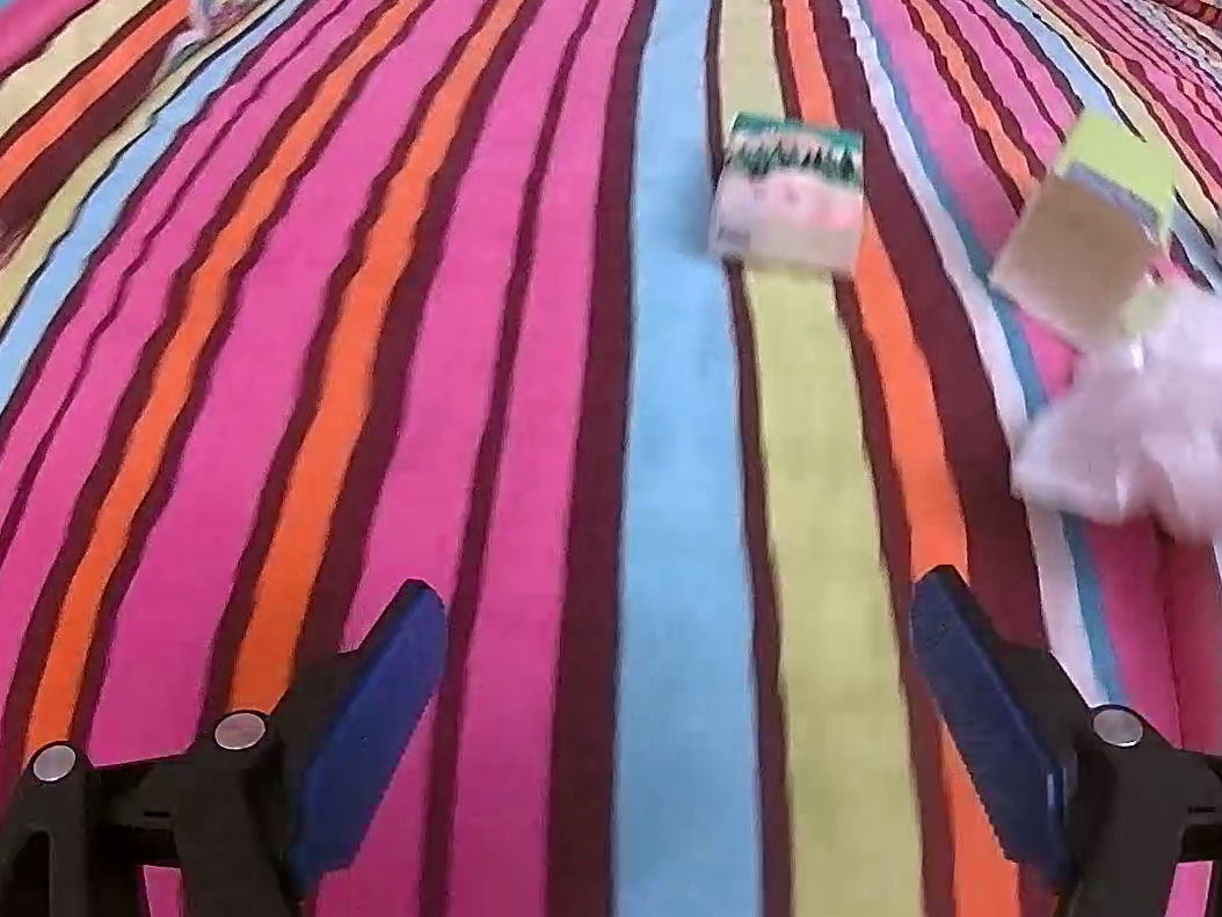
is the small green-and-white box seen at (x=787, y=191) more than 0.026m across
Answer in JSON. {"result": true}
Which way must the yellow-green carton seen at (x=1095, y=224) move to reach the small green-and-white box seen at (x=787, y=191), left or right? Answer in JSON. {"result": "left"}
